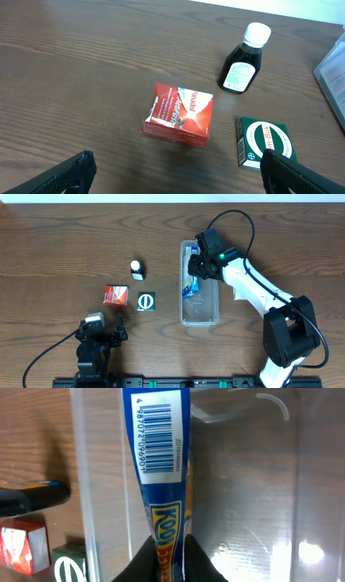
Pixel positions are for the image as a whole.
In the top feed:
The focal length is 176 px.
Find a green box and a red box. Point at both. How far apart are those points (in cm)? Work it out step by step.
Green box: at (265, 143), depth ≈ 21.4 cm
Red box: at (180, 114), depth ≈ 22.2 cm
Gap across the image ≈ 10.9 cm
Depth gap = 22.2 - 21.4 = 0.8 cm
Distance = √(gap across the image² + depth gap²) = √(10.9² + 0.8²) = 10.9 cm
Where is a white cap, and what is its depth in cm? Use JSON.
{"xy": [257, 35], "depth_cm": 22.6}
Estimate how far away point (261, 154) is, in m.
0.204
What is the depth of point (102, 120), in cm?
24.3
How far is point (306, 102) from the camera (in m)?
0.303
